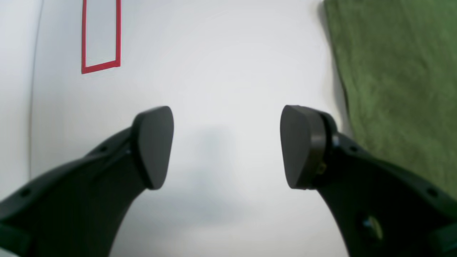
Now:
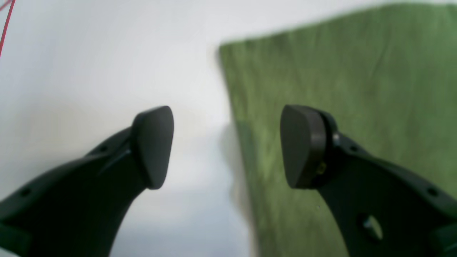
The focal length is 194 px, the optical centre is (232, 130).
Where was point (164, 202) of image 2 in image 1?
[270, 138]
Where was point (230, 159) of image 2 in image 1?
[331, 104]
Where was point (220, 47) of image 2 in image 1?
[325, 0]
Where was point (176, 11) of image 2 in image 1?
out of view
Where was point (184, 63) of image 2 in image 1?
[288, 19]
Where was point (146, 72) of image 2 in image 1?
[254, 30]
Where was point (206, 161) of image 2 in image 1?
[308, 106]
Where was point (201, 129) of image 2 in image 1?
[304, 78]
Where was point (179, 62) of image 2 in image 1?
[284, 18]
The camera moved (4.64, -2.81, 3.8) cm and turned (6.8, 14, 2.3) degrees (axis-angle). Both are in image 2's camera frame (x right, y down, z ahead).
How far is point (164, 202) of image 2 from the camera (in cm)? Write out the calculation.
Match in image 1: (270, 138)
Lens distortion: small
With the camera's turn undone = (270, 138) rotated by (-6.8, -14, -2.3) degrees = (223, 160)
Shift in x = 223 − 164 = 59 px
Pixels from centre = 223 − 232 = -9 px
Depth = (focal length × move right − pixels from centre × move ahead) / shift = (194 × 4.64 − (-9) × 3.8) / 59 = (900.16 − (-34.2)) / 59 = 934.36 / 59 = 15.8 cm
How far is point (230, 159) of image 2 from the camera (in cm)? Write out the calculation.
Match in image 1: (331, 104)
Lens distortion: small
With the camera's turn undone = (331, 104) rotated by (-6.8, -14, -2.3) degrees = (276, 126)
Shift in x = 276 − 230 = 46 px
Pixels from centre = 276 − 232 = 44 px
Depth = (focal length × move right − pixels from centre × move ahead) / shift = (194 × 4.64 − 44 × 3.8) / 46 = (900.16 − 167.2) / 46 = 732.96 / 46 = 15.9 cm
